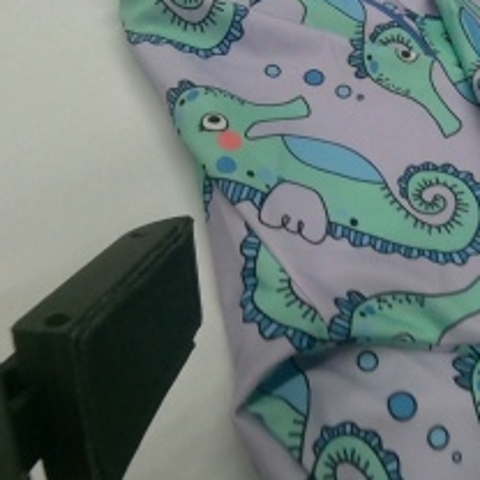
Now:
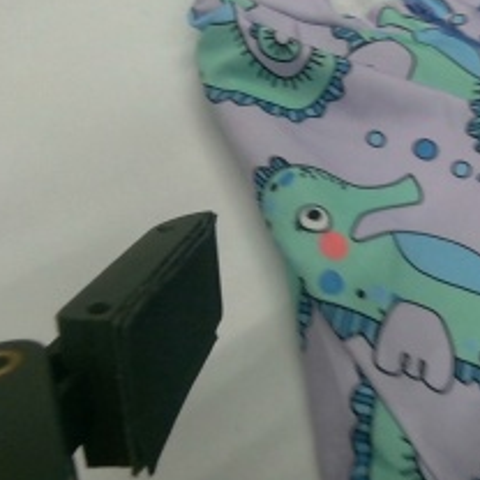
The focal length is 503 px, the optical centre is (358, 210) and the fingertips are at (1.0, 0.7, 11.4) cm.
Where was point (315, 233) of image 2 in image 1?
[214, 132]
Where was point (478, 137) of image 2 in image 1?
[357, 66]
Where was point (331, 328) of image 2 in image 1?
[225, 197]
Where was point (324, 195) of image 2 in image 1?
[224, 107]
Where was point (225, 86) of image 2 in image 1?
[142, 31]
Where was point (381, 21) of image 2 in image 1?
out of view
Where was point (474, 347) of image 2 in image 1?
[346, 214]
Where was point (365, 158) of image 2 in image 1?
[263, 84]
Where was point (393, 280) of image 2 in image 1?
[280, 166]
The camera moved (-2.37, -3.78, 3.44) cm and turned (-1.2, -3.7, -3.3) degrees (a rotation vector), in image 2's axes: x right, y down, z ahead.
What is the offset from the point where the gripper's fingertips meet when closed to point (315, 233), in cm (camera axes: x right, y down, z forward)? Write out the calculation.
Same point in image 1: (214, 132)
Lens distortion: small
With the camera's turn undone = (214, 132) rotated by (1.2, 3.7, 3.3) degrees = (253, 115)
Disparity in y = 115 − 233 = -118 px
Pixels from centre = 115 − 210 = -95 px
Depth = (focal length × move down − pixels from centre × move ahead) ÷ disparity = (503 × (-3.78) − (-95) × 3.44) ÷ (-118) = (-1901.34 − (-326.8)) ÷ (-118) = -1574.54 ÷ (-118) = 13.3 cm
Right of the camera = (x − centre x) × depth ÷ focal length = (315 − 358) × 13.3 ÷ 503 = -1.1 cm
Down from the camera = (y − centre y) × depth ÷ focal length = (233 − 210) × 13.3 ÷ 503 = 0.6 cm
From the fingertips = (right, down, depth) − fingertips = (-1.1, 0.6, 13.3) − (1.0, 0.7, 11.4) = (-2.1, -0.1, 1.9) cm
Is that point where the fingertips would close? no
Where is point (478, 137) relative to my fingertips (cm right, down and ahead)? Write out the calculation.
Same point in image 1: (357, 66)
Lens distortion: small
With the camera's turn undone = (357, 66) rotated by (1.2, 3.7, 3.3) degrees = (398, 55)
Disparity in y = 55 − 137 = -82 px
Pixels from centre = 55 − 210 = -155 px
Depth = (focal length × move down − pixels from centre × move ahead) ÷ disparity = (503 × (-3.78) − (-155) × 3.44) ÷ (-82) = (-1901.34 − (-533.2)) ÷ (-82) = -1368.14 ÷ (-82) = 16.7 cm
Right of the camera = (x − centre x) × depth ÷ focal length = (478 − 358) × 16.7 ÷ 503 = 4.0 cm
Down from the camera = (y − centre y) × depth ÷ focal length = (137 − 210) × 16.7 ÷ 503 = -2.4 cm
From the fingertips = (right, down, depth) − fingertips = (4.0, -2.4, 16.7) − (1.0, 0.7, 11.4) = (3.0, -3.1, 5.3) cm
Is that point where the fingertips would close? no
